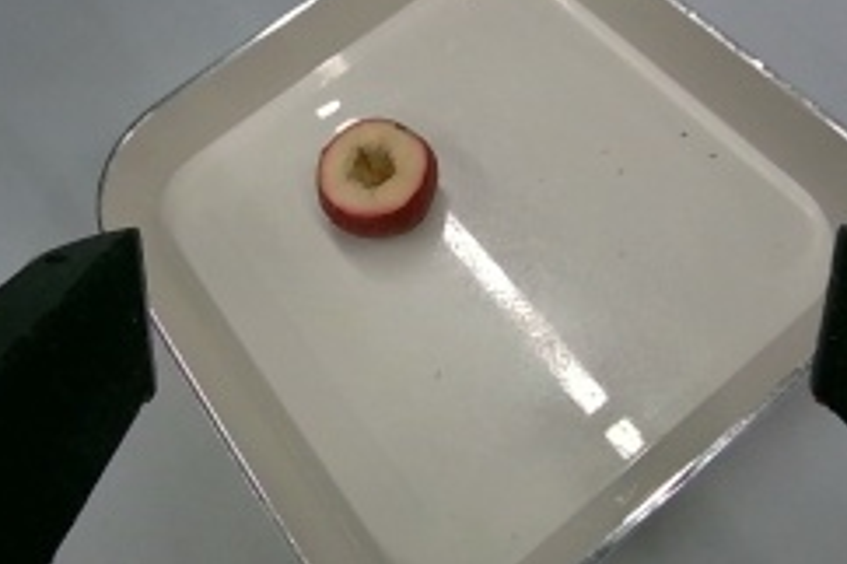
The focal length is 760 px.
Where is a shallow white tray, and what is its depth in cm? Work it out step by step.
Position in the image: (477, 380)
Edges: (229, 439), (765, 70)
Apparent size = √((765 - 229)² + (439 - 70)²) = 651 px
Physical size ≈ 15.1 cm
Distance from the camera = focal length × physical size / apparent size = 760 × 15.1 / 651 = 17.6 cm
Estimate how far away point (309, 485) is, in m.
0.170
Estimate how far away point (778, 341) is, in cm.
16.6
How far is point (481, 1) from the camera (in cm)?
22.2
